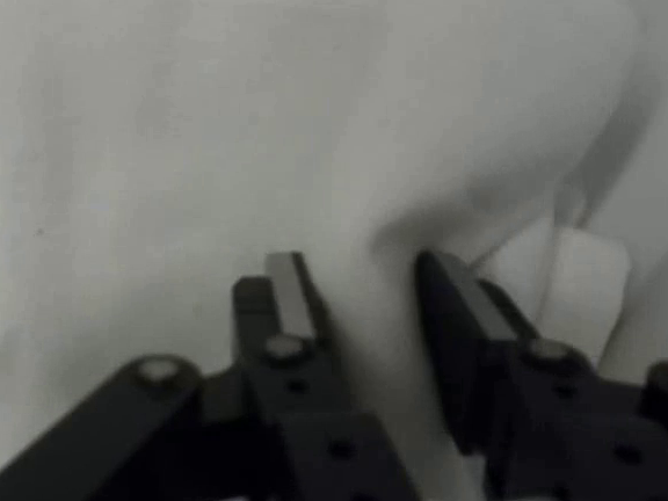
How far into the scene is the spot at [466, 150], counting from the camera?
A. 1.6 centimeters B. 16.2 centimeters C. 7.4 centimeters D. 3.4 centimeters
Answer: B. 16.2 centimeters
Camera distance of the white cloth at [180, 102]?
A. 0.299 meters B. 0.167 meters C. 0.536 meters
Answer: B. 0.167 meters
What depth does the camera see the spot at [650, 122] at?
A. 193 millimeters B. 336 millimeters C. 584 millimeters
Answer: A. 193 millimeters
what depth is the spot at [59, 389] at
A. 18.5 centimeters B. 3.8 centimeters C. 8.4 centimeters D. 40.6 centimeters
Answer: A. 18.5 centimeters
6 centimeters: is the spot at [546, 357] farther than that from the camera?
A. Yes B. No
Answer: A. Yes
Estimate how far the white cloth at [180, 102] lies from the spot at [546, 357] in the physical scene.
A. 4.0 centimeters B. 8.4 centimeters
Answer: B. 8.4 centimeters
